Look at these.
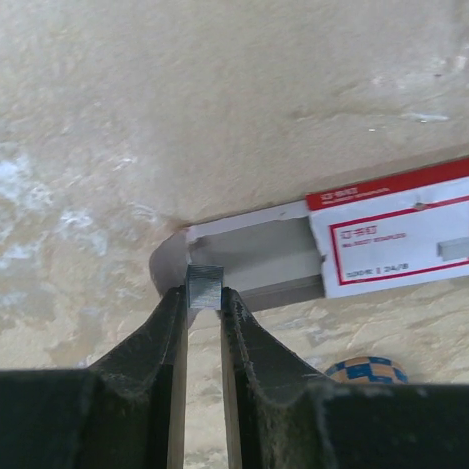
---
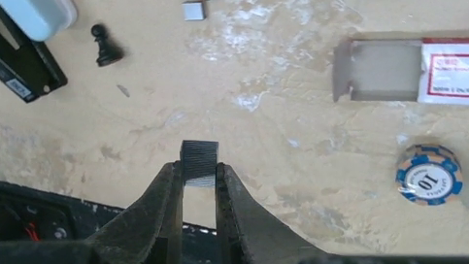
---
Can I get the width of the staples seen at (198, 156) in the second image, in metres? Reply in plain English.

To fit around the staples seen at (198, 156) in the second image, the fingers should spread 0.012 metres.

